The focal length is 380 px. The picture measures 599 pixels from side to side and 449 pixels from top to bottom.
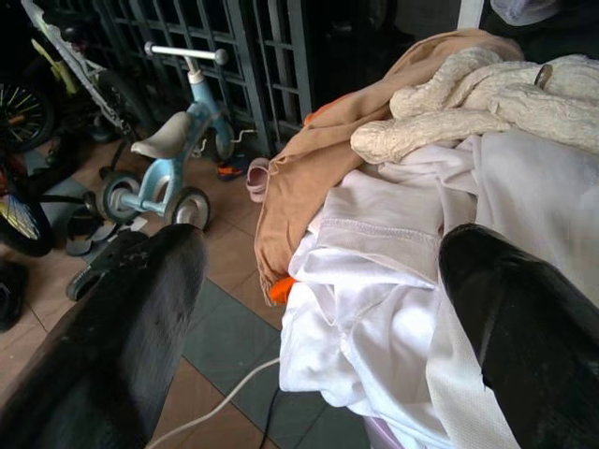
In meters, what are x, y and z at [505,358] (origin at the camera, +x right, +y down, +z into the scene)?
(0.039, 0.026, 0.074)

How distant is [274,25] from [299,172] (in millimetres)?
866

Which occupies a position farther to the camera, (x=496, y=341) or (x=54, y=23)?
(x=54, y=23)

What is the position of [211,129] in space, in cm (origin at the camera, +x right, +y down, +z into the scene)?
(-30.5, -31.3, 122.3)

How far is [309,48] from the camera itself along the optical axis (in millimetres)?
1001

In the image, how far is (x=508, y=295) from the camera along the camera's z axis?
0.235 feet

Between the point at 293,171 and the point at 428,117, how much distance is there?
12.7 centimetres

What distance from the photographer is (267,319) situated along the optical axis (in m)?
0.931

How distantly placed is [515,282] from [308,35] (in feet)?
3.422

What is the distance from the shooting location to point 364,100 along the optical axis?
0.947 ft

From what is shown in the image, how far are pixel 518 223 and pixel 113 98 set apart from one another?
53.34 inches

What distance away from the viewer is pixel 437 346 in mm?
167

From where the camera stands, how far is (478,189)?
0.186 meters

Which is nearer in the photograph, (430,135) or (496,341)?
(496,341)

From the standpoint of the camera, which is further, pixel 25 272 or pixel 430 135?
pixel 25 272

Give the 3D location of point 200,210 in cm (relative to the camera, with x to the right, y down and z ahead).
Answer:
(-29.7, -4.4, 107.6)

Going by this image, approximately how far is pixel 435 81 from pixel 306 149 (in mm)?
114

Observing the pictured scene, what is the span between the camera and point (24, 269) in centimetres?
108.9

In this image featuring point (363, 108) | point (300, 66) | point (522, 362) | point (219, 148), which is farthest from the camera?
point (219, 148)

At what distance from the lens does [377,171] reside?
26.6 centimetres

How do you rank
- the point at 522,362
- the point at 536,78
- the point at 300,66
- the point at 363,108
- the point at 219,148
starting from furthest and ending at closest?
the point at 219,148
the point at 300,66
the point at 363,108
the point at 536,78
the point at 522,362

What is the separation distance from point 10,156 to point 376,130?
125.5cm

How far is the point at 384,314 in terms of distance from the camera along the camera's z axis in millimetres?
201
